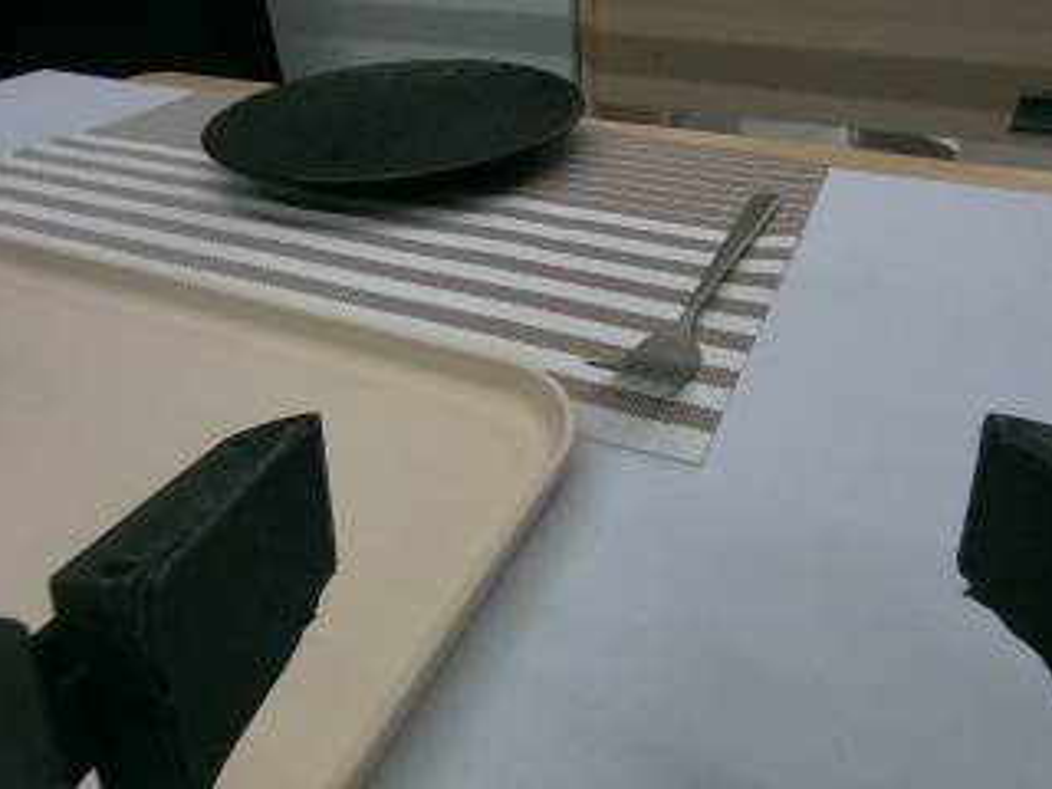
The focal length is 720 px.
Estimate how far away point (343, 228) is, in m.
0.33
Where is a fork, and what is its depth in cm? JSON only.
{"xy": [662, 359], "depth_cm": 24.5}
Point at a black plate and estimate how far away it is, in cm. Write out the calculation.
Location: (415, 119)
Edges: (206, 149), (580, 95)
Size in the image = sqrt((580 - 206)**2 + (149 - 95)**2) = 378 px
Actual size ~ 20.1 cm
Distance from the camera = focal length * actual size / size in the image = 720 * 20.1 / 378 = 38.3 cm
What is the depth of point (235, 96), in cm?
51.6
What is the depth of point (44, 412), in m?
0.23
